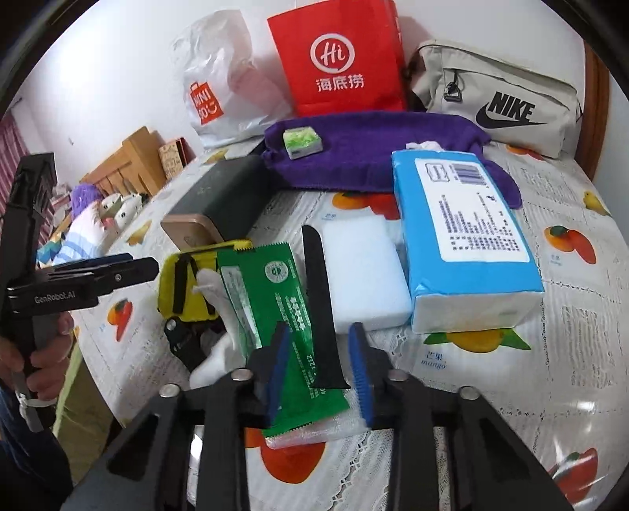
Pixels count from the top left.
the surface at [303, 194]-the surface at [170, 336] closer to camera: The surface at [170, 336]
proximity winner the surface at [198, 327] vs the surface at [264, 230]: The surface at [198, 327]
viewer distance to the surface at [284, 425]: 4.6 inches
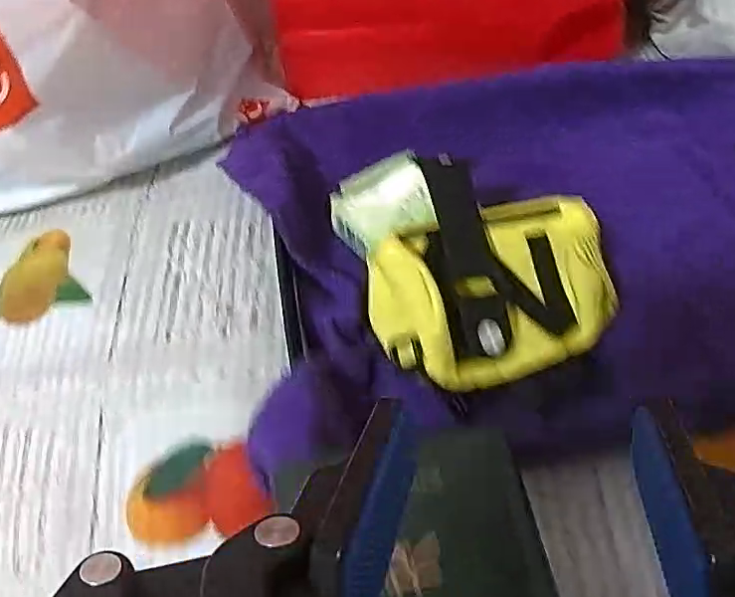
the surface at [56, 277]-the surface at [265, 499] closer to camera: The surface at [265, 499]
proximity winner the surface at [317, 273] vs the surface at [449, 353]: The surface at [449, 353]
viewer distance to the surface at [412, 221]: 11.0 inches
